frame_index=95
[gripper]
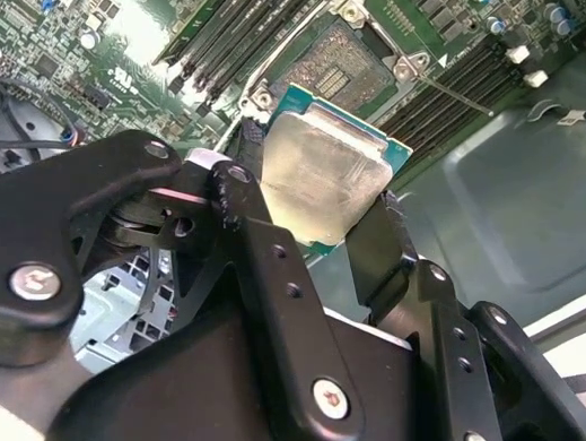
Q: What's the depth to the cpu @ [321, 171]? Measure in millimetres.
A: 141 millimetres.
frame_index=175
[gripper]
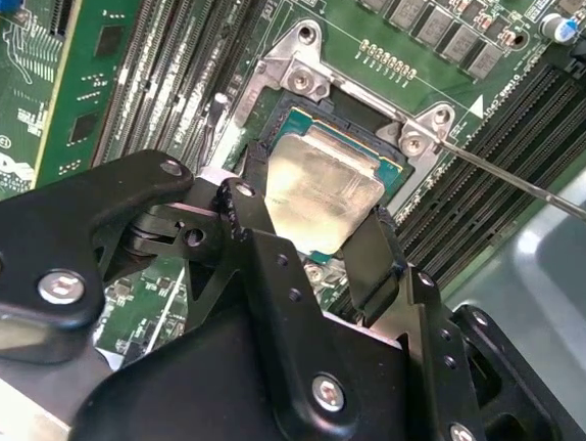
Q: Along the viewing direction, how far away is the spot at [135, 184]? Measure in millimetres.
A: Around 91 millimetres.
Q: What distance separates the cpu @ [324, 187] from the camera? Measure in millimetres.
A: About 142 millimetres.
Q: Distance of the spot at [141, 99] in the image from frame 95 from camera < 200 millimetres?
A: nope
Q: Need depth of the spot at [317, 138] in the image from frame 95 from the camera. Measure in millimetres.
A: Approximately 135 millimetres.
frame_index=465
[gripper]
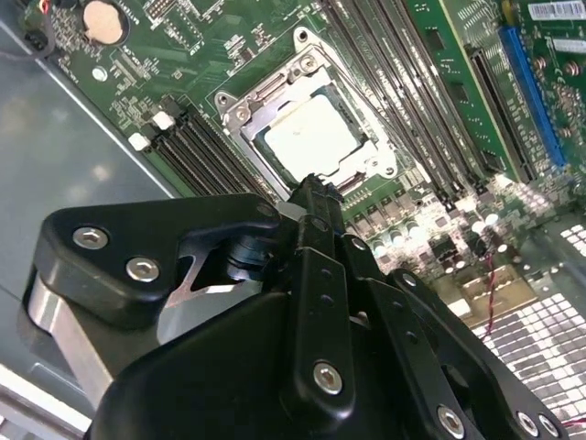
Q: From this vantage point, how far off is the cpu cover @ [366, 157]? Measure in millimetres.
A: About 216 millimetres from the camera.
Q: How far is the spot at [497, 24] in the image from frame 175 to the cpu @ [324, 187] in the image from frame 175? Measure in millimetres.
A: It comes to 75 millimetres.
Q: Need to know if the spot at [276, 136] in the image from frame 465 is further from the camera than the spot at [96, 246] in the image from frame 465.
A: yep
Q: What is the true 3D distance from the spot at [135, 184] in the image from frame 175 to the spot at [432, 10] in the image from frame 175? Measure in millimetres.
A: Approximately 103 millimetres.
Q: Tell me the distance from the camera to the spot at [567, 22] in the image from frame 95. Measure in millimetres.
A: About 248 millimetres from the camera.
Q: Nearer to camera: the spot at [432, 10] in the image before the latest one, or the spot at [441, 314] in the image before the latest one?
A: The spot at [441, 314] in the image before the latest one is the nearer one.
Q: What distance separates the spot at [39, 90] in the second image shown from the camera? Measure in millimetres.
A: It's about 140 millimetres away.
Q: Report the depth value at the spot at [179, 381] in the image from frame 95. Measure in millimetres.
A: It's 62 millimetres away.
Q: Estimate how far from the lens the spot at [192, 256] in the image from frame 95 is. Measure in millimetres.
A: Somewhere near 109 millimetres.
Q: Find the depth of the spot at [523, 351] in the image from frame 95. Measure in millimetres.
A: It's 103 millimetres away.
